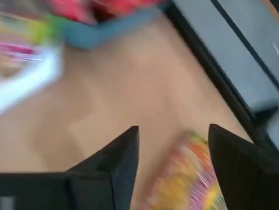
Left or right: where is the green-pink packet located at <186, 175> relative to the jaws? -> Right
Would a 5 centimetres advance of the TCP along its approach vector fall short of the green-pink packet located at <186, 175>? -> Yes
